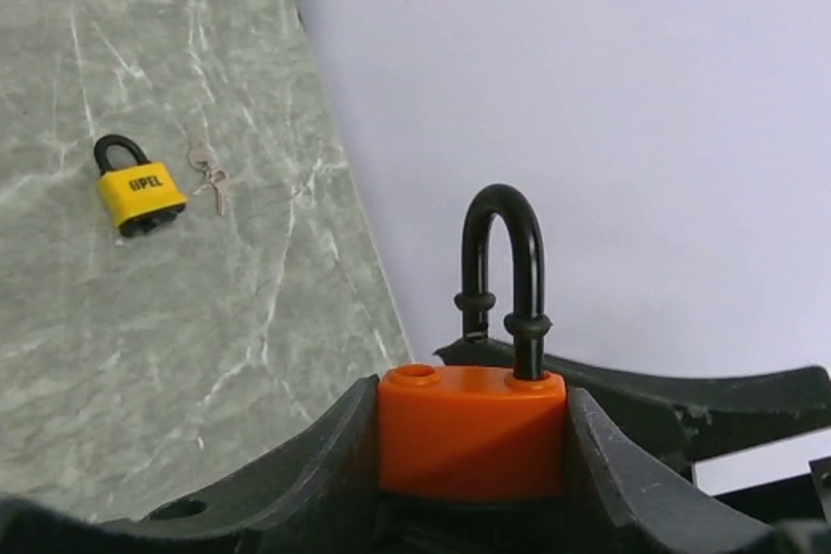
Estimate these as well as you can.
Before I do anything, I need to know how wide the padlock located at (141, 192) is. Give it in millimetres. 46 mm
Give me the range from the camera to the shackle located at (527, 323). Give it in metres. 0.134 m
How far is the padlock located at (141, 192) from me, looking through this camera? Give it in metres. 0.430 m
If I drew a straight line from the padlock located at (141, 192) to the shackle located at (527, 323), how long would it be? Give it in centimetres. 40.3 cm
